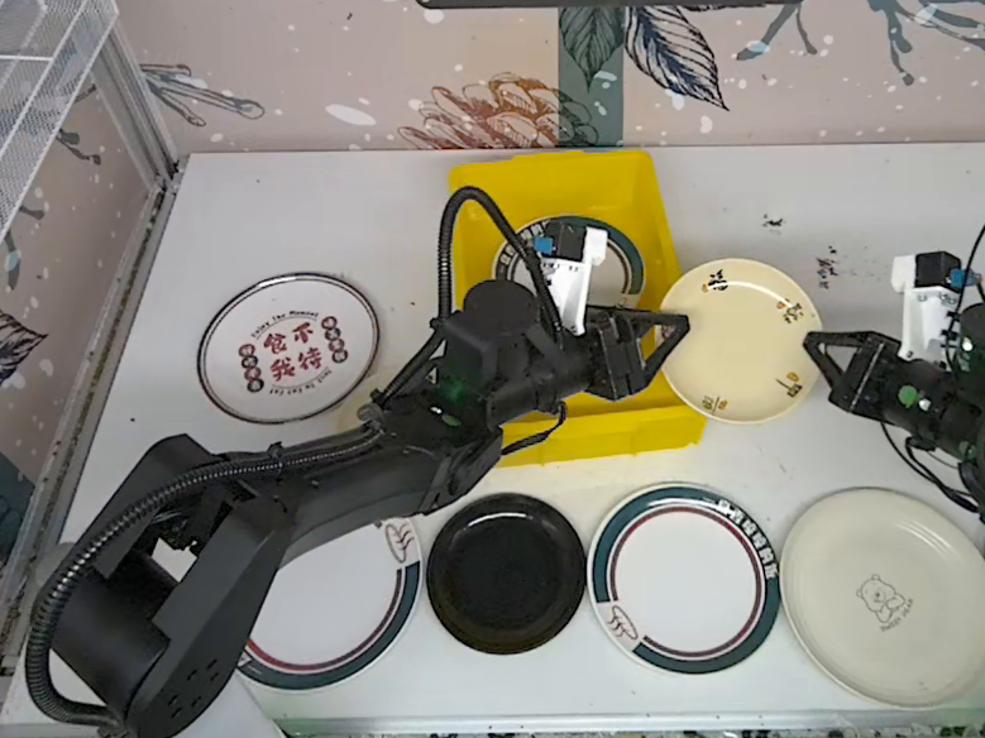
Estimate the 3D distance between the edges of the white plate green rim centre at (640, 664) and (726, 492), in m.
0.181
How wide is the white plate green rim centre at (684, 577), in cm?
17.6
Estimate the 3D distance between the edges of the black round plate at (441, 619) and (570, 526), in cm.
14.6
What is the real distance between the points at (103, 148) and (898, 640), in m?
1.064
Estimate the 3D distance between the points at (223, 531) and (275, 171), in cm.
84.7
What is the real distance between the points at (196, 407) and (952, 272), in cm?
77.0
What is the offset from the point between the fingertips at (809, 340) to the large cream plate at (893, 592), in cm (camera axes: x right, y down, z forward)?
8.7, 24.0, 3.1
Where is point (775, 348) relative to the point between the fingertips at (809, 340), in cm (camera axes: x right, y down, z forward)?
-2.9, 0.8, 0.9
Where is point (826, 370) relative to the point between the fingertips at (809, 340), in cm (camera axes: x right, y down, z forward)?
0.4, 2.2, -3.7
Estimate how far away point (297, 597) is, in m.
0.858
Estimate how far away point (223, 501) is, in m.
0.504
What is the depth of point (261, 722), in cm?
61.4
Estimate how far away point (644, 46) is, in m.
1.181
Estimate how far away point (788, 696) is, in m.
0.809
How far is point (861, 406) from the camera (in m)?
0.731
